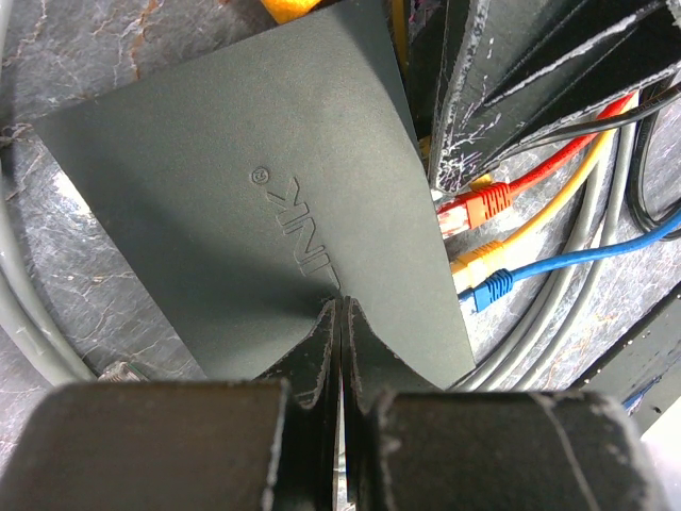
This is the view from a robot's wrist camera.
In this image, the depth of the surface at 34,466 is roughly 3.0 centimeters.
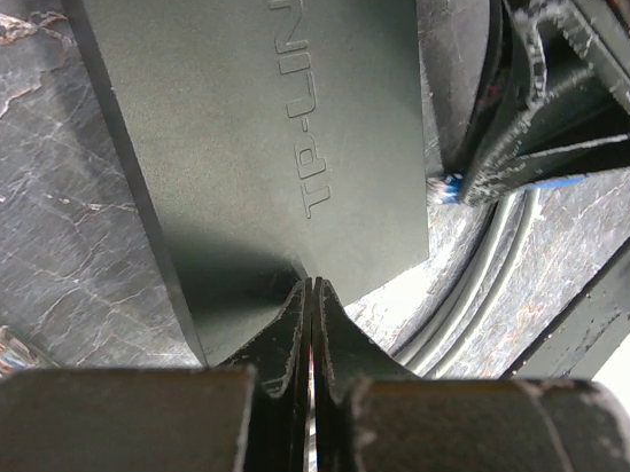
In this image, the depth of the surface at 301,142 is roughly 13.5 centimeters.
